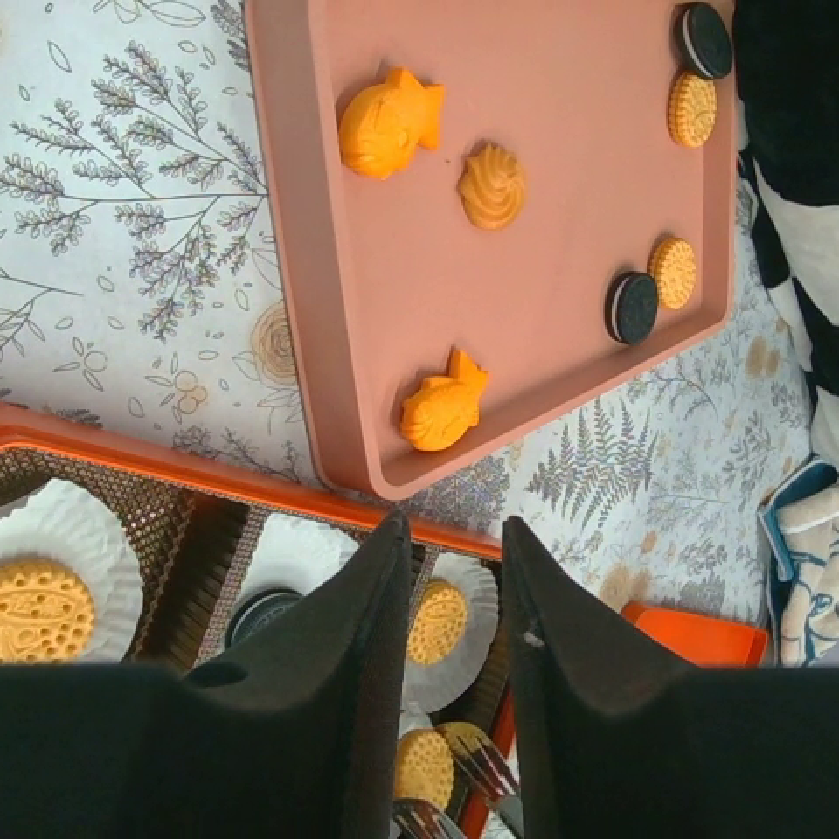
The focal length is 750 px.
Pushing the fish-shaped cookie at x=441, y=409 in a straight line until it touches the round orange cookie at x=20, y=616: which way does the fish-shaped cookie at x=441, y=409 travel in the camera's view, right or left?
left
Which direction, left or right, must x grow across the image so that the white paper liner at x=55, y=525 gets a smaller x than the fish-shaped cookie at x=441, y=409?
right
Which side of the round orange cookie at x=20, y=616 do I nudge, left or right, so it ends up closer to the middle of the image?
left
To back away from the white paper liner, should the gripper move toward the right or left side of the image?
right
